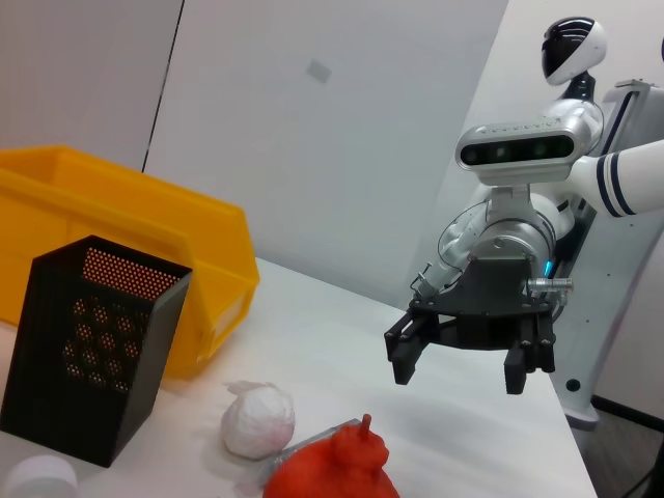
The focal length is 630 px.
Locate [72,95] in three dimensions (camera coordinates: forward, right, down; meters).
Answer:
(0.868, -0.344, -0.212)

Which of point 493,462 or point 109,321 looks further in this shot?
point 493,462

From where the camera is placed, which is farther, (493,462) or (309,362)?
(309,362)

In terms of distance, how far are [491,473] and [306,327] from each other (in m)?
0.249

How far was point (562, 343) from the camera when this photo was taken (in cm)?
205.5

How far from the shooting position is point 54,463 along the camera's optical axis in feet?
0.996

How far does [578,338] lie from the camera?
6.685 ft

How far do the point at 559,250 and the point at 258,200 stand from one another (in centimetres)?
140.0

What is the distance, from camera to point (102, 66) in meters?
0.854

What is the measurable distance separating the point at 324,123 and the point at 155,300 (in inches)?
21.58

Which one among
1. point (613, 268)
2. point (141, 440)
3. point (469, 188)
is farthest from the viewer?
point (469, 188)

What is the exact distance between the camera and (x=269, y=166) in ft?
2.866

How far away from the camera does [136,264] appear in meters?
0.420

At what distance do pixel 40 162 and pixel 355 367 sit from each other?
0.343 metres

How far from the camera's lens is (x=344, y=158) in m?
0.860

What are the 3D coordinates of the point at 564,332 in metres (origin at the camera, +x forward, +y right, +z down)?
(2.046, 0.769, 0.260)

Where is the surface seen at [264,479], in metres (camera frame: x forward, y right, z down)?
(0.403, -0.039, 0.145)

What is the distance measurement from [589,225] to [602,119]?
319 millimetres

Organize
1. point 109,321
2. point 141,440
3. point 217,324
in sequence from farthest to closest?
point 217,324
point 141,440
point 109,321

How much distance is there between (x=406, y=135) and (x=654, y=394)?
2333mm

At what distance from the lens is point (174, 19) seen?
0.836 m

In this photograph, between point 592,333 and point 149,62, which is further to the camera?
point 592,333

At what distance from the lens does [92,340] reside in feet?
1.179
